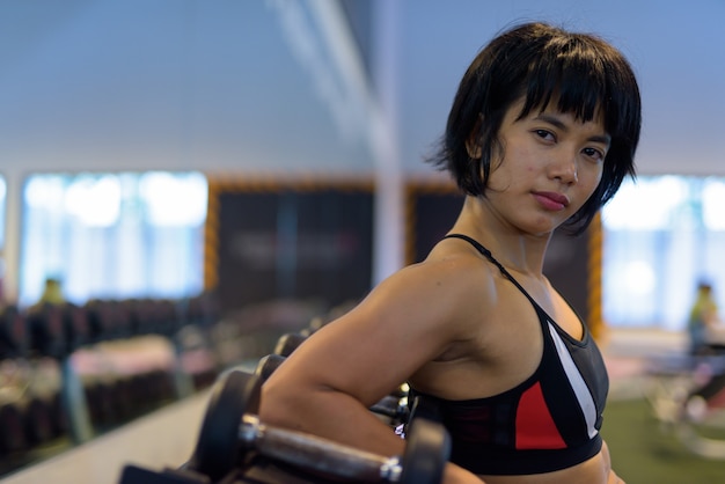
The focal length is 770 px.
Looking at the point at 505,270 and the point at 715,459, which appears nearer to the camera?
the point at 505,270

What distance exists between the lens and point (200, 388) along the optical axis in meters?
5.79

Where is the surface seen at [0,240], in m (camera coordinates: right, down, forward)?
(-0.93, 0.00, 1.98)

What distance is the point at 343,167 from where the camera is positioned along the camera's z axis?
897 cm

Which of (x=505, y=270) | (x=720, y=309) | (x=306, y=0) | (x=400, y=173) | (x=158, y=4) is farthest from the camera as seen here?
(x=400, y=173)

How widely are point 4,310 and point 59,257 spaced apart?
343 millimetres

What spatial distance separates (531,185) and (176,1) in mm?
3679

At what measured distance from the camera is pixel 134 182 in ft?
14.7

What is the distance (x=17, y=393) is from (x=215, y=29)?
9.07 ft

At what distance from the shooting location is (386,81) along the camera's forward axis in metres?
7.89

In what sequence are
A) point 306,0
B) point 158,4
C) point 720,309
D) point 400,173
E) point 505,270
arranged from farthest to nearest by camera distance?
1. point 400,173
2. point 720,309
3. point 306,0
4. point 158,4
5. point 505,270

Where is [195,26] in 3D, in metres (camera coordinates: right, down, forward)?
(-0.99, -1.28, 4.55)

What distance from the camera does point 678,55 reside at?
1.94 metres

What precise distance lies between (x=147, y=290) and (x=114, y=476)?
227 cm

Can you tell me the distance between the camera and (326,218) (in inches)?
349

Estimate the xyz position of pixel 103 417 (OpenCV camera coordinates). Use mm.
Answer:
(-1399, 948, 4148)

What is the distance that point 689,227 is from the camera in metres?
6.20

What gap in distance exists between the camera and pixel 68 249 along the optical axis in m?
2.96

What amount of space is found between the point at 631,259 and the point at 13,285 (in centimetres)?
616

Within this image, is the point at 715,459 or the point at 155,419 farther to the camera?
the point at 715,459

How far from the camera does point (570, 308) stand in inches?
41.1

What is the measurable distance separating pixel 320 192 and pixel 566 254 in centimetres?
289
